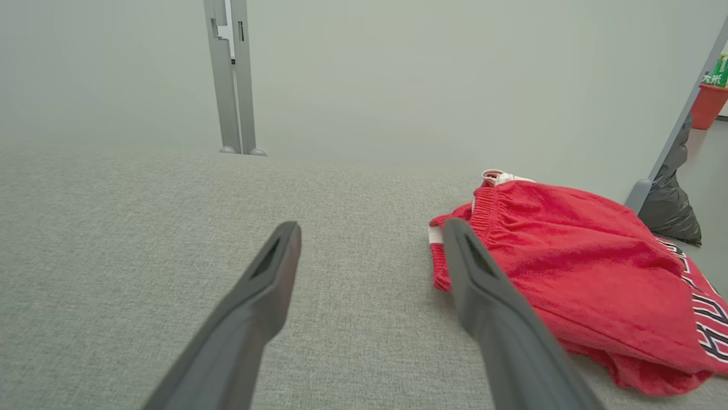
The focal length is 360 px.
What's the z-distance of the surface at x=115, y=12 from the camera? (Unit: m)
Answer:
I'd say 0.667 m.
What's the range from the camera to the surface at x=242, y=166? (Unit: m)
Answer:
Approximately 0.441 m.
Roughly how far is the surface at x=330, y=181 from the surface at x=444, y=51 in the actual scene? (Unit: m)
Answer:
I'd say 0.456 m.
Could you tell me how far apart the surface at x=222, y=96 and the surface at x=449, y=311 really are? (Unit: m)
Answer:
About 0.686 m, straight-line.
Which sits further from the lens, the surface at x=285, y=359 or the surface at x=444, y=51?
Answer:
The surface at x=444, y=51 is more distant.
ok so the surface at x=449, y=311 and the surface at x=330, y=181, which one is further away from the camera in this shot
Answer:
The surface at x=330, y=181 is further.
Between the surface at x=285, y=359 and the surface at x=242, y=166, how far is it? (Unit: m)
Answer:
~0.285 m
